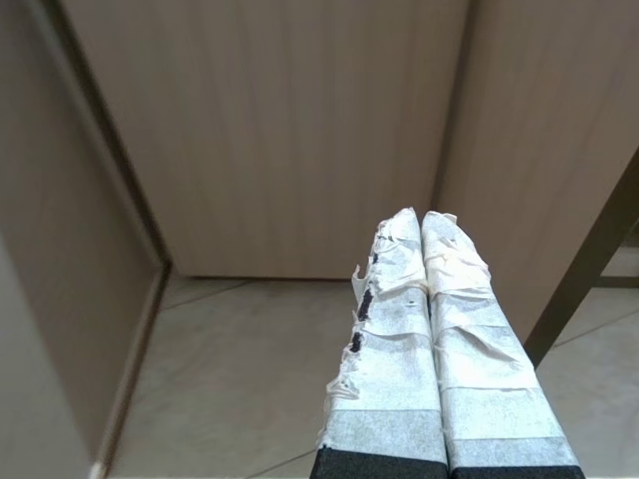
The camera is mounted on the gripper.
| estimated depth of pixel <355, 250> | 84.0 cm |
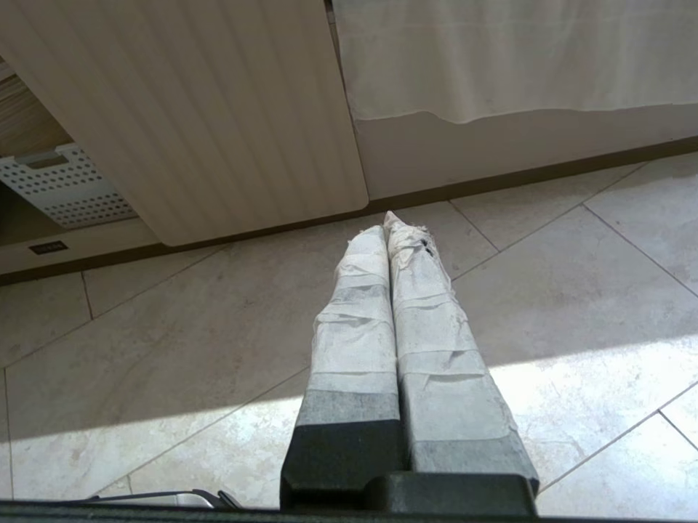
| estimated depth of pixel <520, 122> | 75.7 cm |
